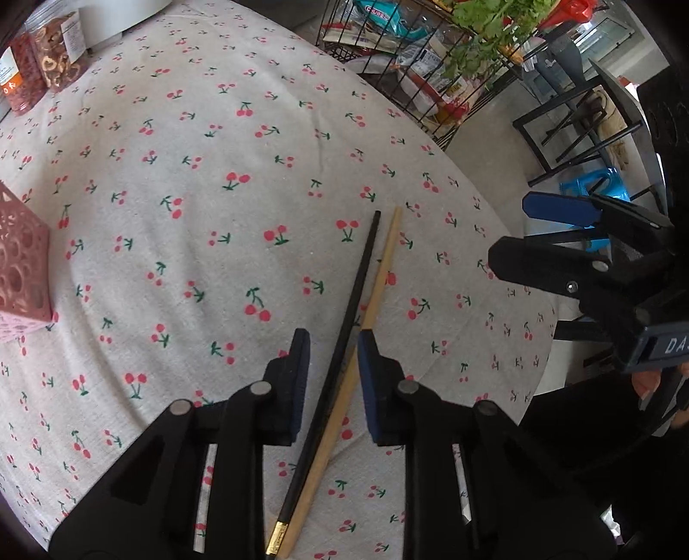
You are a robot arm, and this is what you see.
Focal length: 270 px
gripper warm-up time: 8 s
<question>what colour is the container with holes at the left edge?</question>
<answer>The container with holes is pink.</answer>
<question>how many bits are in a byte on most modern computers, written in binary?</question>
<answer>1000 in binary</answer>
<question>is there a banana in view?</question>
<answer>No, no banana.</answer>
<question>How far into the scene is the spot at (488, 147), counting from the camera, in cm? Return JSON.</question>
<answer>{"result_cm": 90.8}</answer>
<question>Taking depth into account, what's the distance between the cherry-print tablecloth seen at (194, 172) and the wooden chopstick seen at (383, 267), in cm? Return JSON.</question>
<answer>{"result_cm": 13.0}</answer>
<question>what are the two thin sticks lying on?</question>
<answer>The two sticks are lying on a cloth with a cherry print.</answer>
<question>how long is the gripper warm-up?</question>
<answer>The gripper warm-up is 8 s.</answer>
